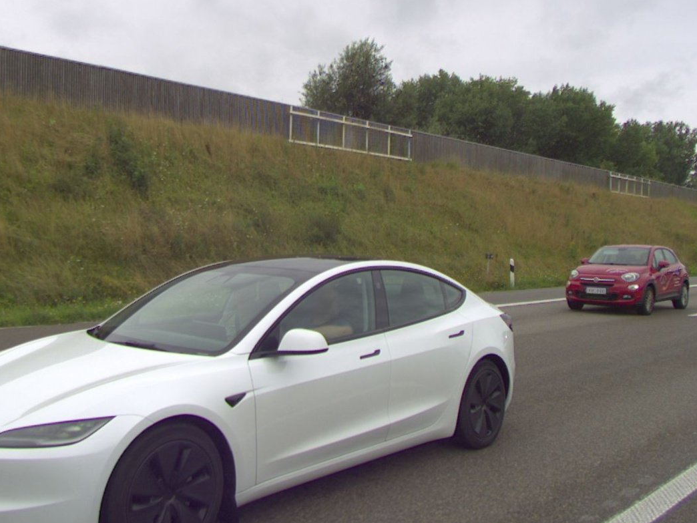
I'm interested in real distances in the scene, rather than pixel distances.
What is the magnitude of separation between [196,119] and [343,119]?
9.80 meters

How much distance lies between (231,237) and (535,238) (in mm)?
21395

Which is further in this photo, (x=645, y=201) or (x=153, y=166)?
(x=645, y=201)

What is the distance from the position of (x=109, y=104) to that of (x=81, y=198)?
7.79 meters

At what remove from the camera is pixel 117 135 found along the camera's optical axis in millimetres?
22895

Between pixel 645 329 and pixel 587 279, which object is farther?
pixel 587 279

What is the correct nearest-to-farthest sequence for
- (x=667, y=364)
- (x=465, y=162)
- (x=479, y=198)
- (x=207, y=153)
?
(x=667, y=364) < (x=207, y=153) < (x=479, y=198) < (x=465, y=162)

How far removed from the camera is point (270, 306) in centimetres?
568

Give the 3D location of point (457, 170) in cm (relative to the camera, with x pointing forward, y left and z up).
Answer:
(4135, -642, 529)

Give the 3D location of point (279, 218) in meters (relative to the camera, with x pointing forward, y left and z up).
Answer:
(24.25, 2.56, 1.53)

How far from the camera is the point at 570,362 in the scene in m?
9.18

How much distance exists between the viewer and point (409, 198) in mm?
33835

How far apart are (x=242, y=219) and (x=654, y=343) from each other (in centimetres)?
1483

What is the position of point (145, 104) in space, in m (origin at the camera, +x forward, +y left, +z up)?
(27.34, 8.67, 6.48)

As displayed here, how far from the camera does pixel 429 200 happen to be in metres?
35.0

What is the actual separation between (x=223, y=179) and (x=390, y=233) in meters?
7.82

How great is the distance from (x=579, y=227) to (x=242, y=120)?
23.5 m

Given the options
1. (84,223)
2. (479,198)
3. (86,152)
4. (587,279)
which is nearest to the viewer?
(587,279)

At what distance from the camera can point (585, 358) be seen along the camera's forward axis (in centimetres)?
952

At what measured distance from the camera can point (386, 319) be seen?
4742 mm

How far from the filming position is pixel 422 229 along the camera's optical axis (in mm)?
31513

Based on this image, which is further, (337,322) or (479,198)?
(479,198)

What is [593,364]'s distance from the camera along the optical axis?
9.13 metres
